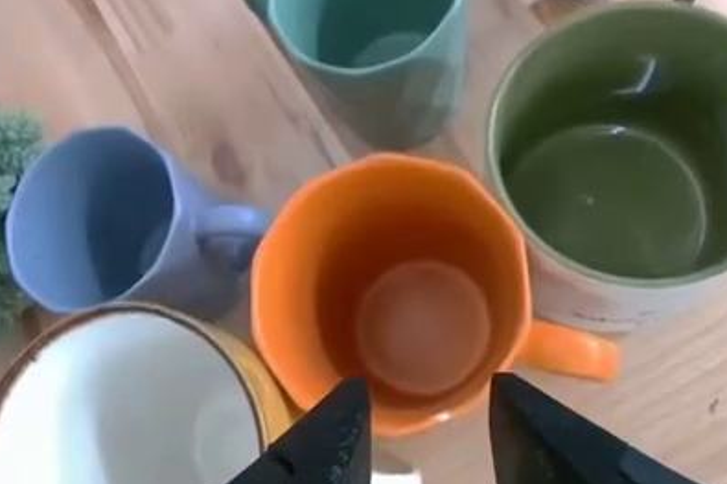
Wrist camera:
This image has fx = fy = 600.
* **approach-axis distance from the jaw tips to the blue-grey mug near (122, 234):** 23 centimetres
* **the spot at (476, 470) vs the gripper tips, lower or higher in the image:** lower
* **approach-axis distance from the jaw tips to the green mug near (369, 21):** 27 centimetres
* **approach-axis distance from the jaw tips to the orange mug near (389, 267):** 16 centimetres
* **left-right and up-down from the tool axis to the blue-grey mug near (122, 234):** left: 16 centimetres / down: 3 centimetres
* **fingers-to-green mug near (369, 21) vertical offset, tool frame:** up: 8 centimetres
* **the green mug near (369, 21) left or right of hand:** left
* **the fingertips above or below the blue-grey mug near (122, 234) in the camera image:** below
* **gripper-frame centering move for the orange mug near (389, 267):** left: 1 centimetre / down: 3 centimetres
